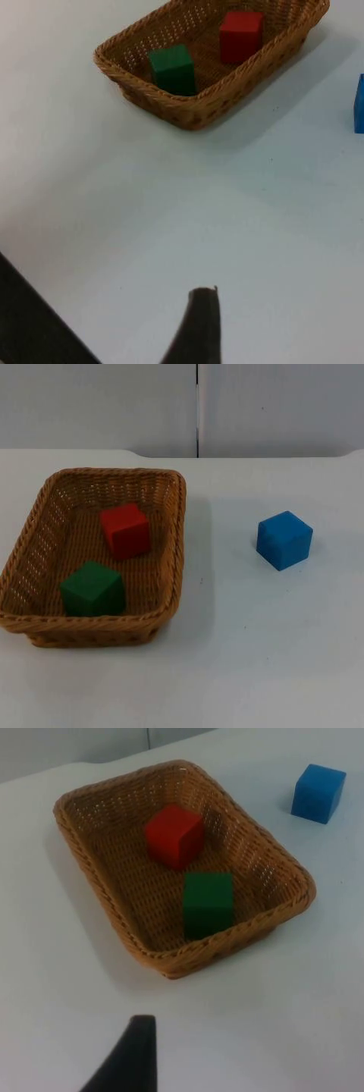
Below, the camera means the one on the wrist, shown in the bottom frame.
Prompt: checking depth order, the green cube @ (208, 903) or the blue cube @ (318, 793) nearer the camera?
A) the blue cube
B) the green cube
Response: B

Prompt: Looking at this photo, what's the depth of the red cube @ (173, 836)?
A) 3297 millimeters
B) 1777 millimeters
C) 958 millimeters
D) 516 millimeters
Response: D

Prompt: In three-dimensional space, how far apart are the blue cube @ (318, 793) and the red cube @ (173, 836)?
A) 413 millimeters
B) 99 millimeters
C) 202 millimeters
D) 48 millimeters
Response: C

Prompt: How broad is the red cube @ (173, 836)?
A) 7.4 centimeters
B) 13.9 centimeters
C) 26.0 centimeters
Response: A

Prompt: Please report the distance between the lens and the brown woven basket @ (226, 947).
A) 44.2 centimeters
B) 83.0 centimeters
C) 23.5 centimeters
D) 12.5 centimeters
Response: A

